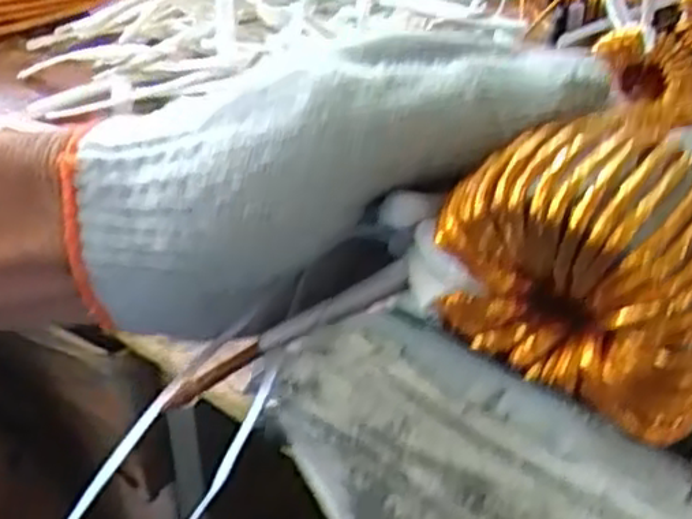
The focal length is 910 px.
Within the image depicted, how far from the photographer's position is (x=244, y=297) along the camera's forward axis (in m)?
0.249

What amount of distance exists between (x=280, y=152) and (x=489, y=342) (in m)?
0.067

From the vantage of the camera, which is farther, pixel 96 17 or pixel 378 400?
pixel 96 17

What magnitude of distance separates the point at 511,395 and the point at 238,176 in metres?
0.082

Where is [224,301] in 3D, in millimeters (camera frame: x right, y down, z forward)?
(-33, 11, 251)

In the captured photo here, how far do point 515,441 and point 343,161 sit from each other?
77 millimetres

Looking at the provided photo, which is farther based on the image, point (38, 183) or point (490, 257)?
point (38, 183)

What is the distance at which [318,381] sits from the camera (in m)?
0.219

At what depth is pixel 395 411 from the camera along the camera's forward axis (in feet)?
0.692

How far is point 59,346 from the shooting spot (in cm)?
78.0

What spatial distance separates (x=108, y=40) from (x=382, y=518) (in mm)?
489

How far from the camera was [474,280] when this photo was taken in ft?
0.679

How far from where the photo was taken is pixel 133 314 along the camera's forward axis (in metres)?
0.260

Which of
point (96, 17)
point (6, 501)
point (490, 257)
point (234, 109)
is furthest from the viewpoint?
point (6, 501)

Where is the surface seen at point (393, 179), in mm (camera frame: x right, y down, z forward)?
(12, -20, 226)

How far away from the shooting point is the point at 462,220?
0.685ft

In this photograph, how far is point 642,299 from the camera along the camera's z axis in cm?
18.1

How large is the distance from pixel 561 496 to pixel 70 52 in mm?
515

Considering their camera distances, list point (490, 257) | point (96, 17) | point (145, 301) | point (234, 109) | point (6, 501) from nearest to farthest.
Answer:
point (490, 257), point (234, 109), point (145, 301), point (96, 17), point (6, 501)

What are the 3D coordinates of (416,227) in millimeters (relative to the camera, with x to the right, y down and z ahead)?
(18, -8, 226)

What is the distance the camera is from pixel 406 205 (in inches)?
8.83
